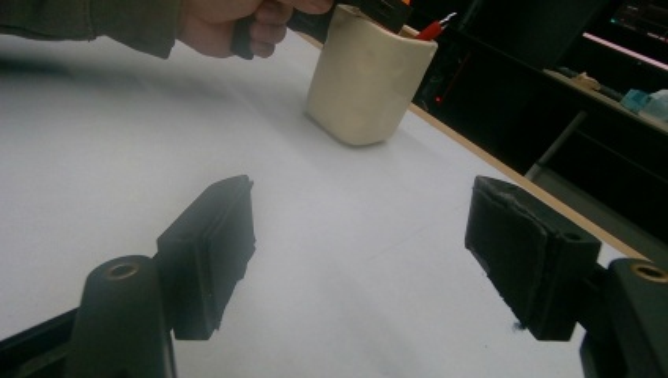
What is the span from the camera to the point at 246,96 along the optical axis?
34.2 cm

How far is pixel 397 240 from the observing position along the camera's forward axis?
243mm

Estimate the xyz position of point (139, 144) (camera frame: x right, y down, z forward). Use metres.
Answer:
(-0.131, -0.030, 0.229)

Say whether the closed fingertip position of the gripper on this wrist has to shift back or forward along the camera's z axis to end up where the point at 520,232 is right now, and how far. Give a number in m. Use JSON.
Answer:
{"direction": "back", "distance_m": 0.037}

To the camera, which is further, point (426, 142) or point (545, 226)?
point (426, 142)

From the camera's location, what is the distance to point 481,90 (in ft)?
5.607

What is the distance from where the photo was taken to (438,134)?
45.1cm

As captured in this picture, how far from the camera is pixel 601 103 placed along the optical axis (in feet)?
3.012

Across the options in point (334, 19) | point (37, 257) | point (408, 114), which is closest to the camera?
point (37, 257)

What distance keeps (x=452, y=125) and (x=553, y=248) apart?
6.369 ft

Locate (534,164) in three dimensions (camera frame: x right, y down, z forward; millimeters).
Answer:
(895, -107, 1515)

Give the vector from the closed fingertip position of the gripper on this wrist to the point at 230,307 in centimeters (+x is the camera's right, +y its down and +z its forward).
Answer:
(-5.7, 4.9, 4.8)

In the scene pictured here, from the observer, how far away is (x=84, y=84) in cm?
26.2

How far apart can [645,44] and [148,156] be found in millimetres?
1709

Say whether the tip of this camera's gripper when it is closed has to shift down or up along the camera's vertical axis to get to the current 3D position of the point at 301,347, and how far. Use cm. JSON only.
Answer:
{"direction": "down", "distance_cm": 6.6}

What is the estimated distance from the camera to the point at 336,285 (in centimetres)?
19.1

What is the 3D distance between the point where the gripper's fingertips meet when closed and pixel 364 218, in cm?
14.0

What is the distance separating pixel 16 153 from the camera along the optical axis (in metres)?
0.188

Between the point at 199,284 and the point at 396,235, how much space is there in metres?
0.195

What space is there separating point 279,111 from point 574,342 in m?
0.301

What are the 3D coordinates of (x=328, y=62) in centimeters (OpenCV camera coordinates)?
(-0.5, -11.5, 31.1)

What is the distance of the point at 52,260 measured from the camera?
0.148m

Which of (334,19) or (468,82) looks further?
(468,82)

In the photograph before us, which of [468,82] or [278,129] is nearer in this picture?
[278,129]

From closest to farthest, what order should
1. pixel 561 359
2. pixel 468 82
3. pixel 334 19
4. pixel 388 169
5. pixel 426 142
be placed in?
1. pixel 561 359
2. pixel 334 19
3. pixel 388 169
4. pixel 426 142
5. pixel 468 82

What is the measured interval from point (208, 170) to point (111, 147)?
0.061 meters

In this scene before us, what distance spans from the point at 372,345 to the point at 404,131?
0.964ft
